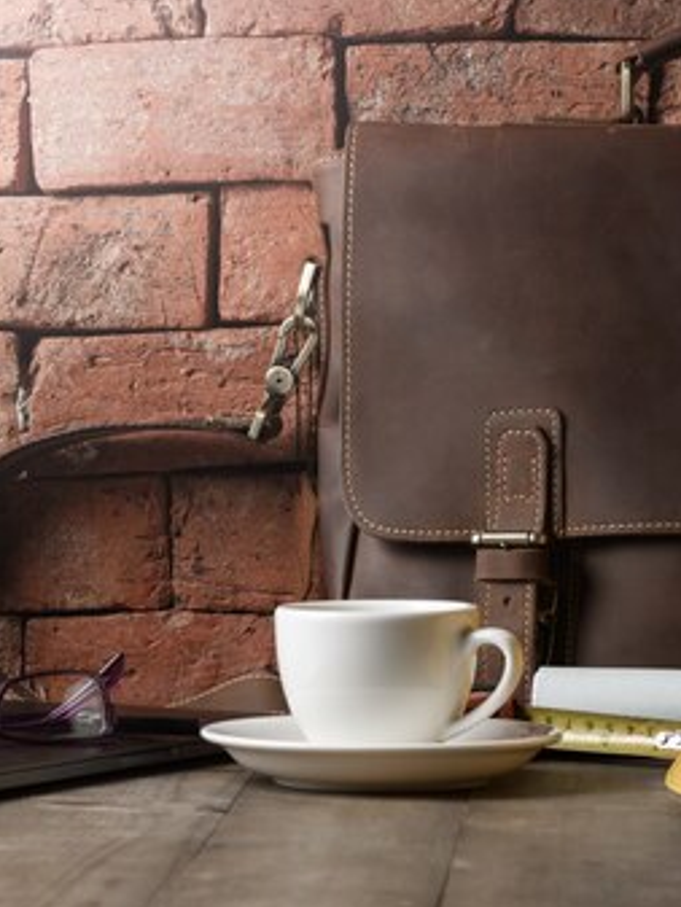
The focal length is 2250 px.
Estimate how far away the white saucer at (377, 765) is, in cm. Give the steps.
Endpoints: (203, 738), (554, 740)
True span ≈ 20.5 cm
Span in pixels = √((554 - 203)² + (740 - 738)²) = 351 px
Depth = focal length × true span / span in pixels = 2250 × 20.5 / 351 = 131.4 cm
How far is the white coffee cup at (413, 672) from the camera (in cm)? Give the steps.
Endpoints: (276, 669), (524, 669)
True span ≈ 14.8 cm
Span in pixels = 524 - 276 = 248 px
Depth = focal length × true span / span in pixels = 2250 × 14.8 / 248 = 134.3 cm
